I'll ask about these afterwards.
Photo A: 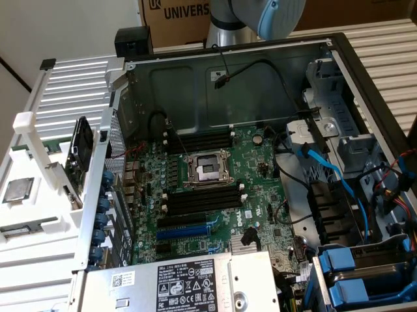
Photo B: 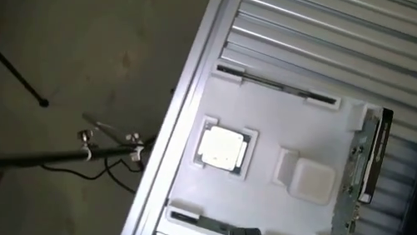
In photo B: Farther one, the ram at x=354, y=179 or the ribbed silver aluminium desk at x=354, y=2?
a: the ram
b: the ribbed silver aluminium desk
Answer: b
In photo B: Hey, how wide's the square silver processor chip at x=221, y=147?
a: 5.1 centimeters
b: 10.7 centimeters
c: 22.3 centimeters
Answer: a
